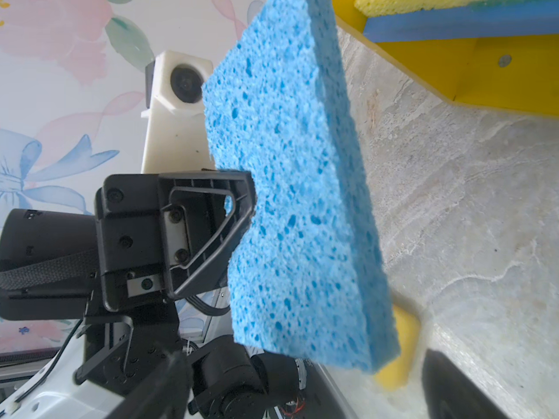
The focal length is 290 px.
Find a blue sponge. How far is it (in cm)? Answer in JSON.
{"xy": [308, 287], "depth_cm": 9.3}
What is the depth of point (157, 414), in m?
0.074
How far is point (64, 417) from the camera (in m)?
0.230
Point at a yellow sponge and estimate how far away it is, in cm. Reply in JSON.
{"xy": [392, 377], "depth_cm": 28.0}
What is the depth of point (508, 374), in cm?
22.5
